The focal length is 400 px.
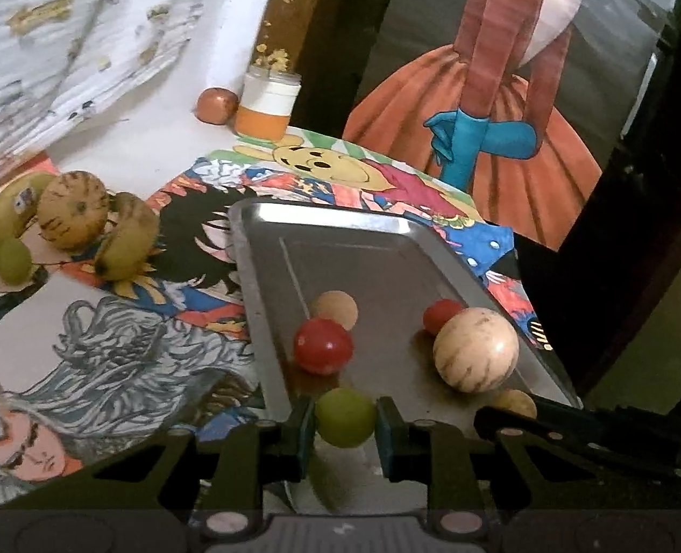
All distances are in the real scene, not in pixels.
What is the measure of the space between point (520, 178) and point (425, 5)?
435mm

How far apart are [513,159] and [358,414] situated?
82.9 cm

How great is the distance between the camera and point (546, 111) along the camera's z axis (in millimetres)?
738

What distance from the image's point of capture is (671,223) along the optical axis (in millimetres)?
631

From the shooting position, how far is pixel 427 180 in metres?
0.62

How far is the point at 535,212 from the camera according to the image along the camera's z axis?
85.7cm

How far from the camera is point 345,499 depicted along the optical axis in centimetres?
14.9

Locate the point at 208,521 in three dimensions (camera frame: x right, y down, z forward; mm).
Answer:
(-22, 40, 54)

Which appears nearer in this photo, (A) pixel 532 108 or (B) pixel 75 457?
(B) pixel 75 457

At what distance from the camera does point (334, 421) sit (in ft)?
0.46

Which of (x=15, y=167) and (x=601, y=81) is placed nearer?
(x=15, y=167)

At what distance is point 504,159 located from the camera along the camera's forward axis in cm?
80.8

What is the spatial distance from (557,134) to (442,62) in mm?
299

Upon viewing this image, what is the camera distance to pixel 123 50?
315mm

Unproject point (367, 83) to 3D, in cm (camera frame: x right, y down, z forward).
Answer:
(5.5, -41.2, 77.6)

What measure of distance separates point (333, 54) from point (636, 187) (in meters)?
0.76

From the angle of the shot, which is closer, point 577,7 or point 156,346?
point 156,346
